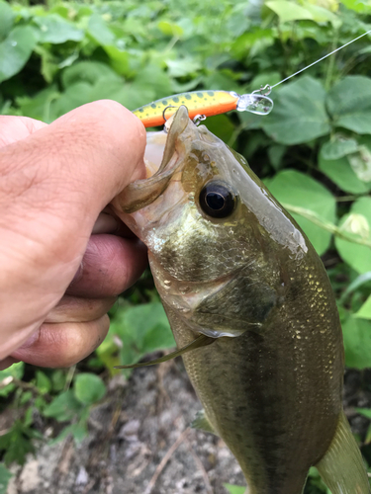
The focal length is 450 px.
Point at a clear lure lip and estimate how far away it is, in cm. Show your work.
Position in the image: (254, 104)
Edge pixels: (237, 102), (272, 106)
Apparent size = sqrt((272 - 237)**2 + (106 - 102)**2) = 35 px
Real size ~ 1.3 cm
Distance from the camera = focal length * real size / apparent size = 450 * 1.3 / 35 = 16.7 cm
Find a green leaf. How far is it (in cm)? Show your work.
Position in the image: (306, 201)
Edge pixels: (282, 171), (329, 241)
Apparent size = sqrt((329 - 282)**2 + (241 - 171)**2) = 84 px
Real size ~ 5.1 cm
Distance from the camera = focal length * real size / apparent size = 450 * 5.1 / 84 = 27.3 cm
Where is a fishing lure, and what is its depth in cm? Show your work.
Position in the image: (203, 105)
Edge pixels: (133, 112), (271, 100)
Apparent size = sqrt((271 - 133)**2 + (112 - 100)**2) = 139 px
Real size ~ 5.1 cm
Distance from the camera = focal length * real size / apparent size = 450 * 5.1 / 139 = 16.5 cm
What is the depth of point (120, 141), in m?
0.136
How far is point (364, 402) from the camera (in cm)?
30.9
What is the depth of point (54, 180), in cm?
12.5
